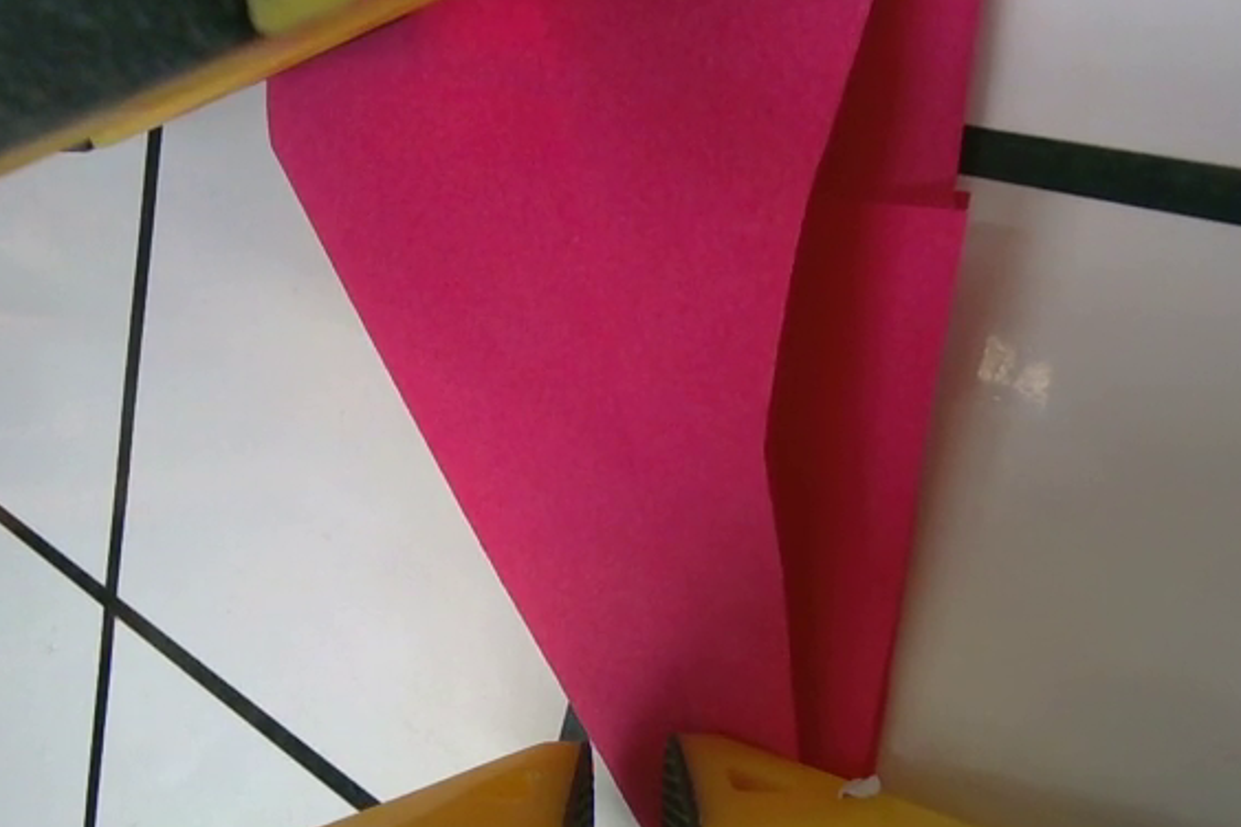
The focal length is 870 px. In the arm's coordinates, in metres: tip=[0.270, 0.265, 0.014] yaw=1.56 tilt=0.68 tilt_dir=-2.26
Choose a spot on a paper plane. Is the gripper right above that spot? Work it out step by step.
Paper plane: pixel (683, 344)
Where the gripper would land: (647, 774)
Offset right in the picture ≈ 0.007 m
Offset up in the picture ≈ 0.047 m
Picture right, in the arm's axes = (cos(yaw), sin(yaw)) = (cos(1.56), sin(1.56)) = (0.011, 1.000)
Picture up, in the arm's axes = (-sin(yaw), cos(yaw)) = (-1.000, 0.011)
Move = offset right · picture right + offset up · picture up = 0.007 · (0.011, 1.000) + 0.047 · (-1.000, 0.011) = (-0.047, 0.008) m
New position = tip + move = (0.270, 0.265) + (-0.047, 0.008) = (0.223, 0.273) m
Length of the move = √((-0.047)² + 0.008²) = 0.048 m
Lined up (within 0.02 m)? 0.048 ≥ 0.02, so no
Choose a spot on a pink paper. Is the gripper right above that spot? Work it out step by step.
Pink paper: pixel (637, 324)
Where the gripper would land: (647, 774)
Offset right in the picture ≈ 0.002 m
Offset up in the picture ≈ 0.049 m
Picture right, in the arm's axes = (cos(yaw), sin(yaw)) = (cos(1.56), sin(1.56)) = (0.011, 1.000)
Picture up, in the arm's axes = (-sin(yaw), cos(yaw)) = (-1.000, 0.011)
Move = offset right · picture right + offset up · picture up = 0.002 · (0.011, 1.000) + 0.049 · (-1.000, 0.011) = (-0.049, 0.003) m
New position = tip + move = (0.270, 0.265) + (-0.049, 0.003) = (0.221, 0.268) m
Length of the move = √((-0.049)² + 0.003²) = 0.049 m
Lined up (within 0.02 m)? 0.049 ≥ 0.02, so no
